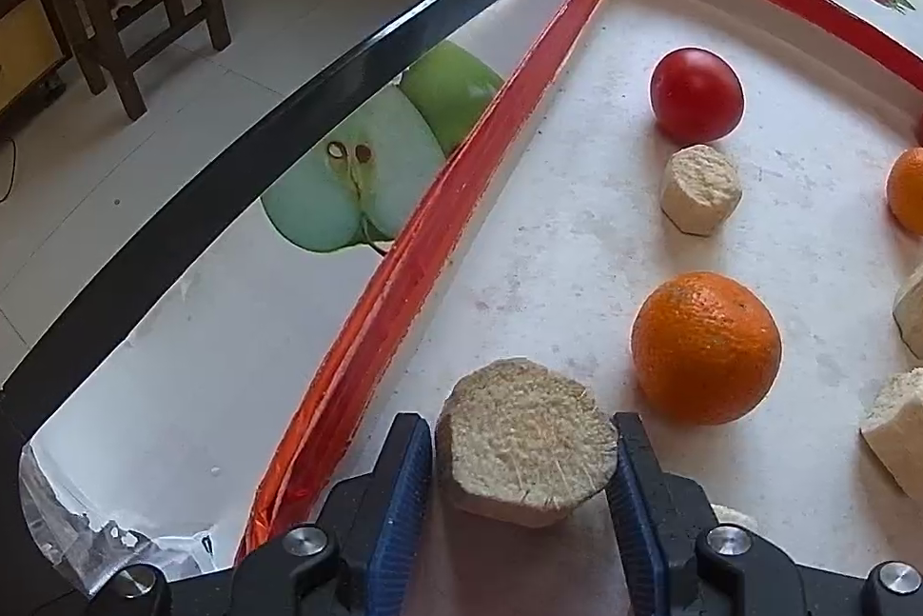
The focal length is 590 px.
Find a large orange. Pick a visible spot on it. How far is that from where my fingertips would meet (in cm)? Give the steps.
Where the fingertips would meet: pixel (514, 431), depth: about 13.1 cm
Large orange: pixel (705, 343), depth: about 12.1 cm
Ahead = object depth - fingertip depth = 12.1 - 13.1 = -1.0 cm
Right of the fingertips: about 4.1 cm
Down from the fingertips: about -2.1 cm
Total distance = sqrt(ahead^2 + right^2 + down^2) = sqrt((-1.0)^2 + 4.1^2 + (-2.1)^2) = 4.7 cm
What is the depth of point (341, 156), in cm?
15.8
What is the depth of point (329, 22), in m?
1.41
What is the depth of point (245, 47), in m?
1.33
